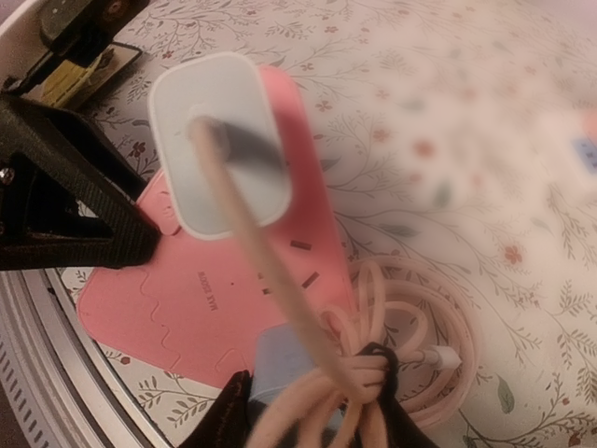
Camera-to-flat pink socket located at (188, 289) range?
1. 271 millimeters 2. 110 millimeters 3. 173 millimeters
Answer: 2
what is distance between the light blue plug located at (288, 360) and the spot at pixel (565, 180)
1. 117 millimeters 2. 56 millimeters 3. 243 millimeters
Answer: 3
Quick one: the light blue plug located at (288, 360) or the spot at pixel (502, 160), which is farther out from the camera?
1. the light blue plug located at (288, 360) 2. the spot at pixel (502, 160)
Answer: 2
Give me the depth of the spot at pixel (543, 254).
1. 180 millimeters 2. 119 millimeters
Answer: 1
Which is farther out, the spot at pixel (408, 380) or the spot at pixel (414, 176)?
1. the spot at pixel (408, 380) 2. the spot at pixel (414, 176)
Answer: 2
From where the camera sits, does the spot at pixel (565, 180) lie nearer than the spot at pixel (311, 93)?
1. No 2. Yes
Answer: 2
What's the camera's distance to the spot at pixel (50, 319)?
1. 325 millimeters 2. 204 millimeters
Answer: 2
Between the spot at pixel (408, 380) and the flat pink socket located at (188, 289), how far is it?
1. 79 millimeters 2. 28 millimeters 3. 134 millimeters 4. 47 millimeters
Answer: 3
